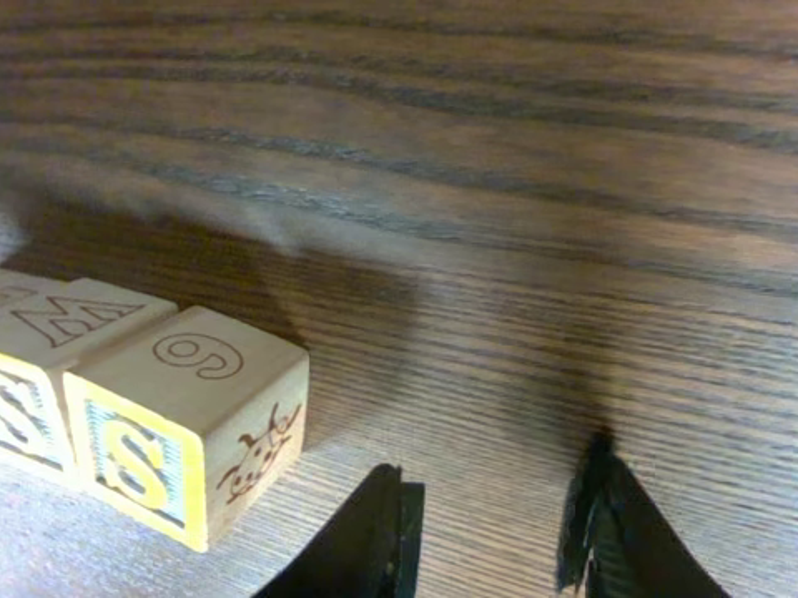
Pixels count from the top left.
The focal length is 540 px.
Which image direction, right or left, takes a centred tool toward the block located at (187, 399)? left
If x were measured leftward from the right edge, which of the block located at (187, 399) and the image centre would have the higher x, the object or the centre? the object
